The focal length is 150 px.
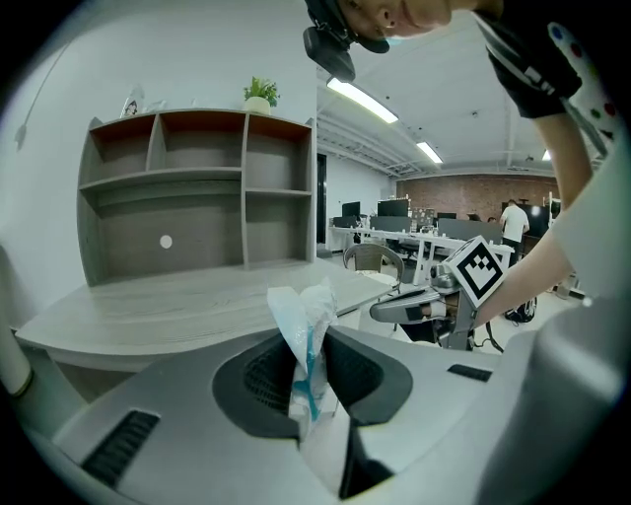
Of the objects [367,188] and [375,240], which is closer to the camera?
[375,240]

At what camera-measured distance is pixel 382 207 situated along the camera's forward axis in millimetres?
2578

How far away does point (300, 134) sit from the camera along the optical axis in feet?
1.760

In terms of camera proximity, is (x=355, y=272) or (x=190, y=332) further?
(x=355, y=272)

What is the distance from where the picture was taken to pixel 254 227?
58.5 cm

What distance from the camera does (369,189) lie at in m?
4.415

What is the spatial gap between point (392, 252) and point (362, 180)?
3722mm

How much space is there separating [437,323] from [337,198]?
4.093m

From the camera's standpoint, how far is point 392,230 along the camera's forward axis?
2.338m

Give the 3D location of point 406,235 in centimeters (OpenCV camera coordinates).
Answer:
(142.9, -24.6, 207.5)

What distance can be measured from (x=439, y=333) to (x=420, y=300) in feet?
0.229

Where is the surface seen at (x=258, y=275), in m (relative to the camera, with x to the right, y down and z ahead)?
(-0.175, 0.078, 0.450)

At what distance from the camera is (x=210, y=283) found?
0.370 meters

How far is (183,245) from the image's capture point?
45.5cm

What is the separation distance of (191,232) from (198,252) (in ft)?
0.273

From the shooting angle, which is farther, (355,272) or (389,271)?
(389,271)

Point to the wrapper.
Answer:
(306, 321)

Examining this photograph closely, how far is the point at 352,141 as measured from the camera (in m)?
3.197
